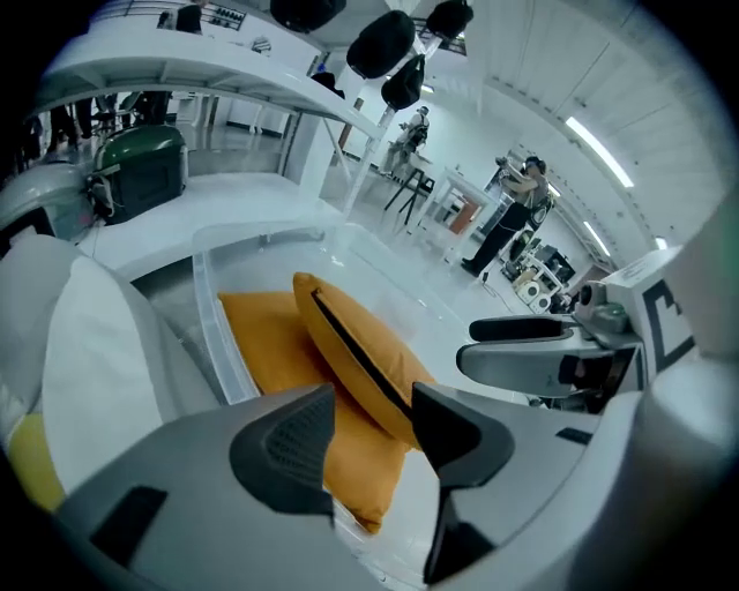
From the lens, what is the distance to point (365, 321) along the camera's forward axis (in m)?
0.268

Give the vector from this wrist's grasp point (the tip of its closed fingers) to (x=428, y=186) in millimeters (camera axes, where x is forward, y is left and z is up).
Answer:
(1751, -683, 1414)

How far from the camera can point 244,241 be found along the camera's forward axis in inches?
11.58

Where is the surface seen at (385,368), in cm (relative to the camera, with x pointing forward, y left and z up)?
(22.4, -1.7, -9.5)

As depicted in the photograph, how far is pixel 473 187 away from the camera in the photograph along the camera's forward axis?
131.3 centimetres

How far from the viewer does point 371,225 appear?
143.8 cm

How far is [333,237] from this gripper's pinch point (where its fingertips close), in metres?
0.437

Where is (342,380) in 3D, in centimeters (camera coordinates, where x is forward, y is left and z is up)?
(24.1, 4.4, -12.1)

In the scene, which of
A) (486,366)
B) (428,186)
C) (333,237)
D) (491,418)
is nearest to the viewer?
(491,418)

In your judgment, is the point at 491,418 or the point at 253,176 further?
the point at 253,176

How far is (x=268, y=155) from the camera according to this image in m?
0.775

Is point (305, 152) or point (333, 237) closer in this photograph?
point (333, 237)

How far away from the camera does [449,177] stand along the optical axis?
1.360 meters

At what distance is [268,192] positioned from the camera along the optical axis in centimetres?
67.9

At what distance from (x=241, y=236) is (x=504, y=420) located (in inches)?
16.72

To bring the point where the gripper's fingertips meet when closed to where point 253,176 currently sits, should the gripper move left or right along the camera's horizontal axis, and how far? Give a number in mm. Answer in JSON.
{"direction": "left", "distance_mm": 665}

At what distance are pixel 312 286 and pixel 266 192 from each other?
2.437ft

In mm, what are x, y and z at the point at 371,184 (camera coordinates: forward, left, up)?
(1794, 9, 1307)

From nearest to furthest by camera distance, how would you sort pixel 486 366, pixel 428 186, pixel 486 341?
pixel 486 366
pixel 486 341
pixel 428 186

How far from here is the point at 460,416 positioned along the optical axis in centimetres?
6.3

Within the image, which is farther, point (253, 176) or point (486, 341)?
point (253, 176)

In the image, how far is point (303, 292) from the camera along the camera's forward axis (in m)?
0.267

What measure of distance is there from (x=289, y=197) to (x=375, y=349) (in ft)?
2.733

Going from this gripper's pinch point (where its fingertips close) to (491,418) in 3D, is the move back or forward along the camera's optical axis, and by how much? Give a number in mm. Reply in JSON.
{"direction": "back", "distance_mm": 55}

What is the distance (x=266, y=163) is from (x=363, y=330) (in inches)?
46.96

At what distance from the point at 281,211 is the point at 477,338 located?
0.749 m

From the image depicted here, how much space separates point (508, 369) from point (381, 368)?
6.25 inches
